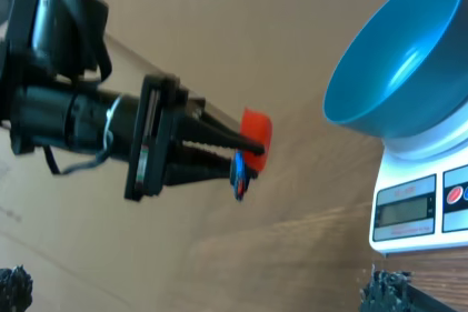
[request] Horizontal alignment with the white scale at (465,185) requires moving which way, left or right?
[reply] Pretty sure it's right.
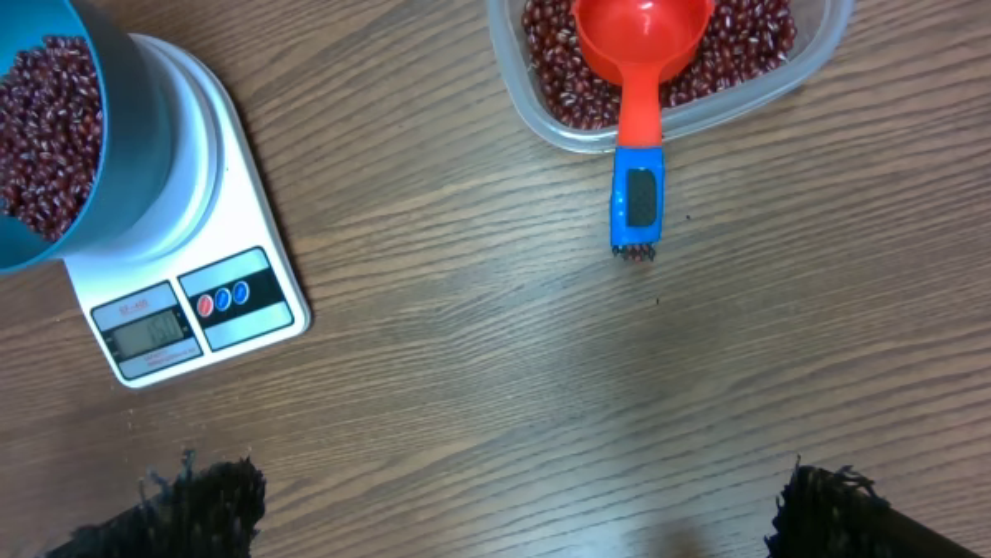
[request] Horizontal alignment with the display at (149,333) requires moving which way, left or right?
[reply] Pretty sure it's left.
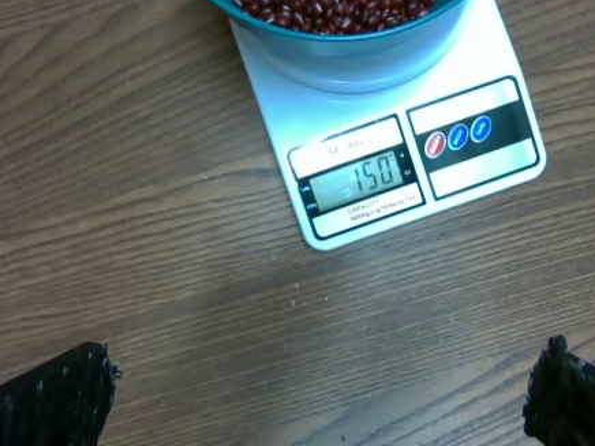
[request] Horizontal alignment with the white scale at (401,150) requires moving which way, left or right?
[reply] Pretty sure it's right.
